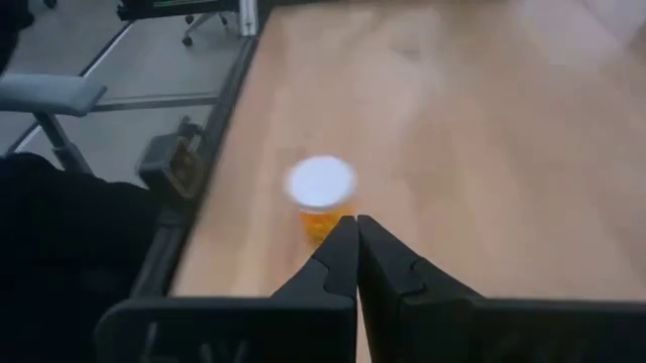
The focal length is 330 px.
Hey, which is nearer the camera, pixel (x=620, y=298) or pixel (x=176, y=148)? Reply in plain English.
Closer: pixel (x=620, y=298)
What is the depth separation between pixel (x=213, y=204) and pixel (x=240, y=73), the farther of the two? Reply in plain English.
Close to 14 cm.
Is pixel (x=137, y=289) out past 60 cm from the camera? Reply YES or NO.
NO
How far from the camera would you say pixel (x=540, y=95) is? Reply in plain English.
Looks like 36 cm.
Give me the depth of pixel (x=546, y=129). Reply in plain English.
32 cm from the camera.
